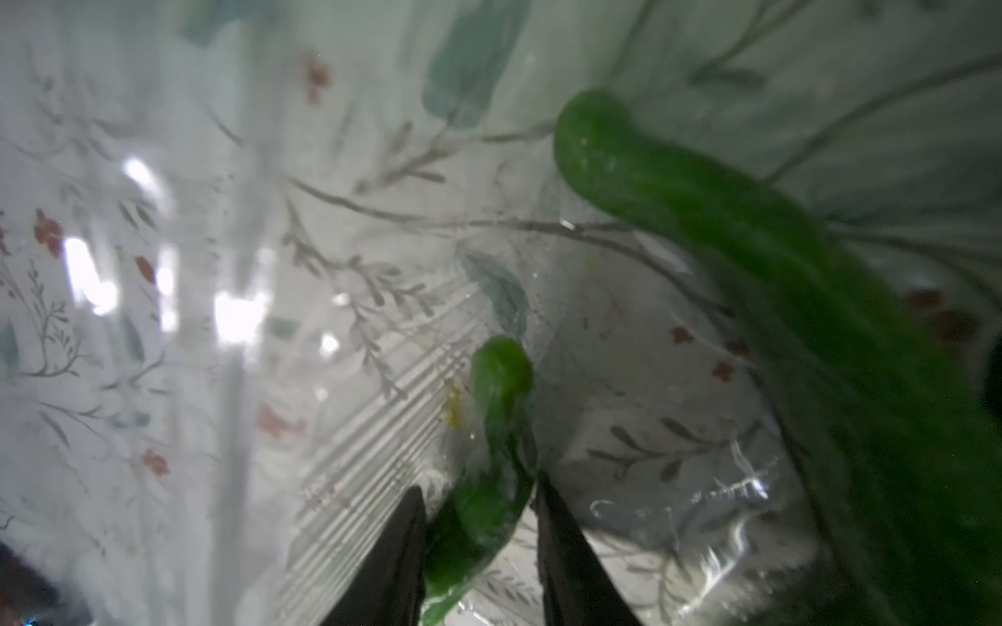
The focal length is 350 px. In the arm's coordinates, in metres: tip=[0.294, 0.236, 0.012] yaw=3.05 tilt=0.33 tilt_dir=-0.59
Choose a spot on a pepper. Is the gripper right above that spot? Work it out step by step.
Pepper: pixel (471, 529)
Spot straight below the gripper: (487, 507)
Offset right in the image ≈ -0.002 m
Offset up in the image ≈ 0.001 m
Image right, in the arm's axes = (cos(yaw), sin(yaw)) = (cos(3.05), sin(3.05)) = (-0.996, 0.091)
Image up, in the arm's axes = (-sin(yaw), cos(yaw)) = (-0.091, -0.996)
Move = offset right · image right + offset up · image up = -0.002 · (-0.996, 0.091) + 0.001 · (-0.091, -0.996) = (0.002, -0.001) m
Target = tip + move = (0.294, 0.236) + (0.002, -0.001) = (0.296, 0.235) m
Distance to move = √(0.002² + (-0.001)²) = 0.002 m
Lined up (within 0.02 m)? 0.002 < 0.02, so yes
